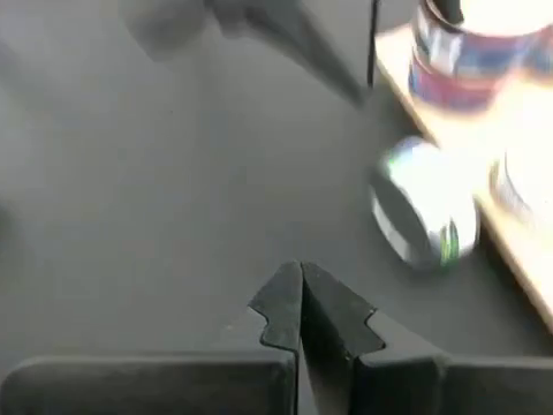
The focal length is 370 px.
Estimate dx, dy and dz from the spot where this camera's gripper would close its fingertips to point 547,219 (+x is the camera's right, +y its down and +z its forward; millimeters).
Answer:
(160, -11, 124)

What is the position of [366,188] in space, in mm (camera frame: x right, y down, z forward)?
(79, -17, 329)

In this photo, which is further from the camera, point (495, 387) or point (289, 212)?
point (289, 212)

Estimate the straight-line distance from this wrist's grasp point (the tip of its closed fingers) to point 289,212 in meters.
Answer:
0.220

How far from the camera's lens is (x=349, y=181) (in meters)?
0.334

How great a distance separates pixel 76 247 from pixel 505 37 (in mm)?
374

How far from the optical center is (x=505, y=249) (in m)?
0.253

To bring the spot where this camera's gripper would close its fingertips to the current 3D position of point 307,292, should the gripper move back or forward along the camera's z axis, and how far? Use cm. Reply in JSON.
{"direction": "back", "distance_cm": 2.6}

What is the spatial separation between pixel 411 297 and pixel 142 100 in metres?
0.340

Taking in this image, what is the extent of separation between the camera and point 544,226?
0.240 m

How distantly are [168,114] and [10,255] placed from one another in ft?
0.676

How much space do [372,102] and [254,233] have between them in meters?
0.176

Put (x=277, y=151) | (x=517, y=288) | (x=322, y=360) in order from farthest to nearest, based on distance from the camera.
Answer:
(x=277, y=151) → (x=517, y=288) → (x=322, y=360)

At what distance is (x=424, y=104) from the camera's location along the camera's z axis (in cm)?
31.0

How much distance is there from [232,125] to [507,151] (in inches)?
9.57

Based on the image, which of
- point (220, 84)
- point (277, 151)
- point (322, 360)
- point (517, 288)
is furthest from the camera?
point (220, 84)

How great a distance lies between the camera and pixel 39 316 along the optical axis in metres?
0.317

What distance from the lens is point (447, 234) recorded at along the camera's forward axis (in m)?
0.236

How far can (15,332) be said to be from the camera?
12.33 inches

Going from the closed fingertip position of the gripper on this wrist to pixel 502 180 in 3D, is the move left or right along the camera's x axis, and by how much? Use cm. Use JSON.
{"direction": "right", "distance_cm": 14.1}

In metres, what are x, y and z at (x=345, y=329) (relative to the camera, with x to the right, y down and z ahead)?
(0.012, 0.021, 0.065)

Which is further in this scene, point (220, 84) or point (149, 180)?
point (220, 84)

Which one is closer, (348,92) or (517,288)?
(517,288)

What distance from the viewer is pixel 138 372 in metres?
0.033

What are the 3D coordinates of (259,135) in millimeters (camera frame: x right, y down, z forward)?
(-17, -71, 371)

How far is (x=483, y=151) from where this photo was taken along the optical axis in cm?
28.1

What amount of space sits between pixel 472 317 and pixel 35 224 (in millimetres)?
394
